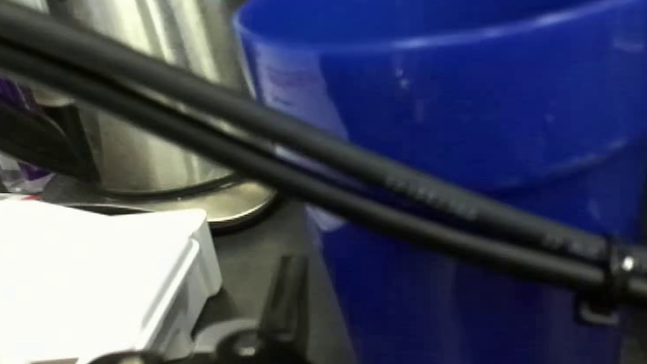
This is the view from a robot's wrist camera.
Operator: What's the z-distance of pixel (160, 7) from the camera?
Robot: 33.1 cm
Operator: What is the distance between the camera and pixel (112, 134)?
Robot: 34.8 cm
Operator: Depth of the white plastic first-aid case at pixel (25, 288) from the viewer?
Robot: 22.7 cm
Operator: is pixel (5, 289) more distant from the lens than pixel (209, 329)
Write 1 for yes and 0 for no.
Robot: 0
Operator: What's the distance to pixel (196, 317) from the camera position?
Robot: 28.0 cm
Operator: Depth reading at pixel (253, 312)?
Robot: 28.5 cm
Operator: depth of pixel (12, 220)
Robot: 25.7 cm
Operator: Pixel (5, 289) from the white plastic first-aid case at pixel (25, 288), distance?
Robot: 0.6 cm
